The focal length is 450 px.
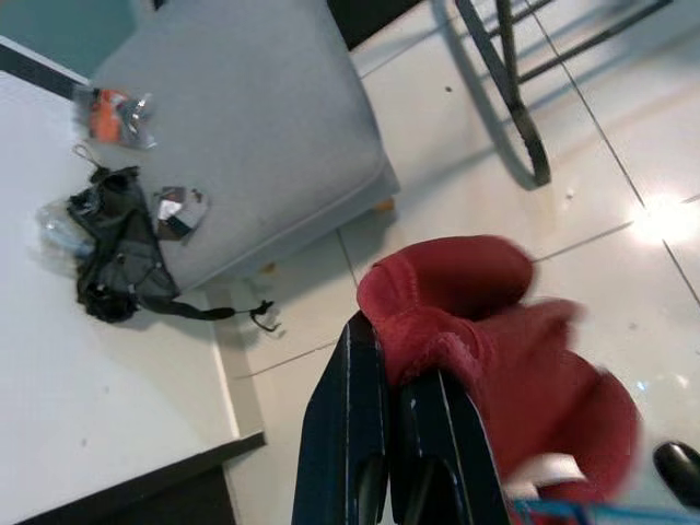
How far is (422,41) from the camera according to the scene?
40.62 inches

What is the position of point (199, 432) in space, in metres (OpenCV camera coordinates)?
(-0.320, 0.368, 0.946)

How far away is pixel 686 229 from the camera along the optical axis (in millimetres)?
768

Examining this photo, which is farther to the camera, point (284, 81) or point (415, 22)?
point (415, 22)

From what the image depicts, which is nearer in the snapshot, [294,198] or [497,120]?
[294,198]

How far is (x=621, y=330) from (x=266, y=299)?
789 millimetres

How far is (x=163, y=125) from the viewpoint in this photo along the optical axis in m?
0.833

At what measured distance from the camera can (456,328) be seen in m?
0.087

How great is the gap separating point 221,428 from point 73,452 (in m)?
0.325

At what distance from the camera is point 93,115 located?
916 mm

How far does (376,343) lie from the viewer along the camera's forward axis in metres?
0.078

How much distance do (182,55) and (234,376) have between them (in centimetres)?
71.7

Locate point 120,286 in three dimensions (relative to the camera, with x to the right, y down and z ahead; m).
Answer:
(-0.401, 0.045, 0.779)

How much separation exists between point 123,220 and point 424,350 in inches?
32.12

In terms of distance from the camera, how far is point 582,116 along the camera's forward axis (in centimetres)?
86.1

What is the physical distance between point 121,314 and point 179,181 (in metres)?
0.282

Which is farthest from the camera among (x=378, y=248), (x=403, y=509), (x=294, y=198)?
(x=378, y=248)

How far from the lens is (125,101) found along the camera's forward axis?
0.857m

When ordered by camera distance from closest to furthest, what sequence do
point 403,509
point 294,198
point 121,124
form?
point 403,509
point 294,198
point 121,124

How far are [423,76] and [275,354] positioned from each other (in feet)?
2.495

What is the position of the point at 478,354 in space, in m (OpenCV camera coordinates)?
(0.028, 0.021, 0.096)

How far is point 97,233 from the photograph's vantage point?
785mm

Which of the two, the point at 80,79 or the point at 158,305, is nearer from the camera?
the point at 158,305
